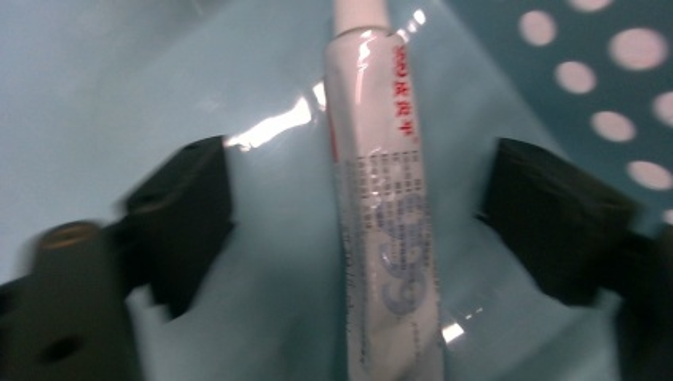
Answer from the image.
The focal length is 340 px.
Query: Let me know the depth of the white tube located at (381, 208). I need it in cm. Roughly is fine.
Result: 8 centimetres
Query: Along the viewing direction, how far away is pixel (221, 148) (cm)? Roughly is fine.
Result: 9 centimetres
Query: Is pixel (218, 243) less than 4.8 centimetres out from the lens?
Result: no
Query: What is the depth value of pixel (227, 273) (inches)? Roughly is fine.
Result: 4 inches
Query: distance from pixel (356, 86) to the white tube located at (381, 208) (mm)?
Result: 29 millimetres
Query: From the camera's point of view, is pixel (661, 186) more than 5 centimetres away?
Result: yes
